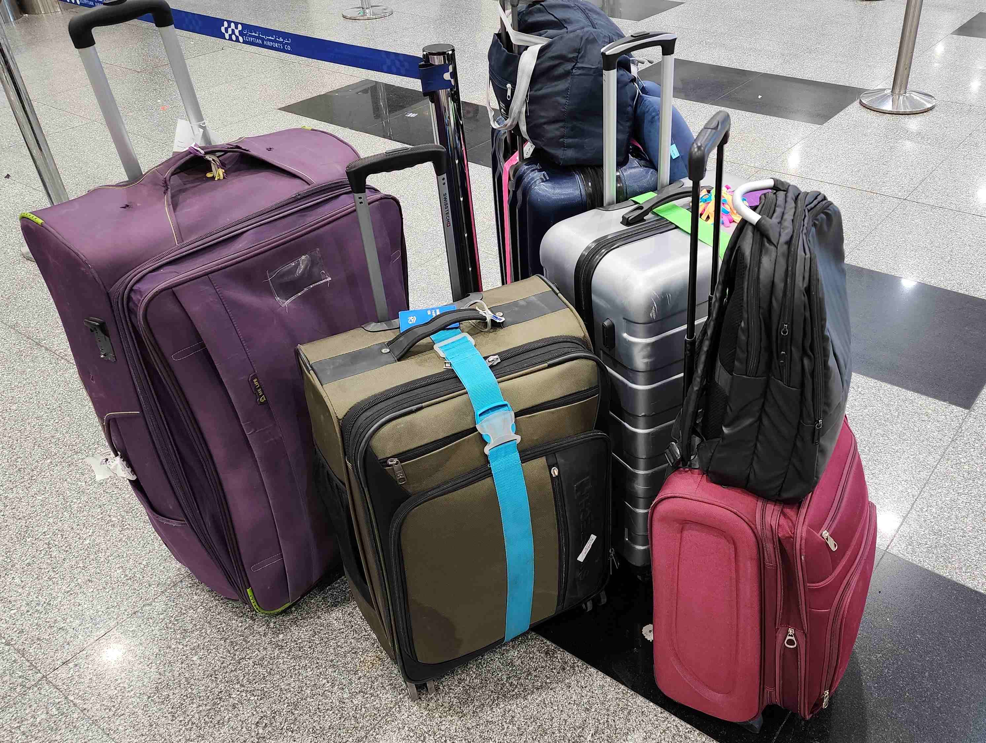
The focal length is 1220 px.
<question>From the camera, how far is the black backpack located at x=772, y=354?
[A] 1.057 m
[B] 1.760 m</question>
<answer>B</answer>
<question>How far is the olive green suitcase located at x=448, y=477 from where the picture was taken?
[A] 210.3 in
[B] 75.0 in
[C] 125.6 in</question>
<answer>B</answer>
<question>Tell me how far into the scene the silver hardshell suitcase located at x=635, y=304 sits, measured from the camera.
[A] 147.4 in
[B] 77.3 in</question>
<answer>B</answer>
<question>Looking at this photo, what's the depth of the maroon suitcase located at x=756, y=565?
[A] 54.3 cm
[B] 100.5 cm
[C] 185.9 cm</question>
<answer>C</answer>
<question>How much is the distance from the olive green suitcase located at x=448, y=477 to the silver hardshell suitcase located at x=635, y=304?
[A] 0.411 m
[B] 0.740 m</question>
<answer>A</answer>
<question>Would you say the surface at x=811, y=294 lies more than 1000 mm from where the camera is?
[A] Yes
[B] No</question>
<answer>A</answer>
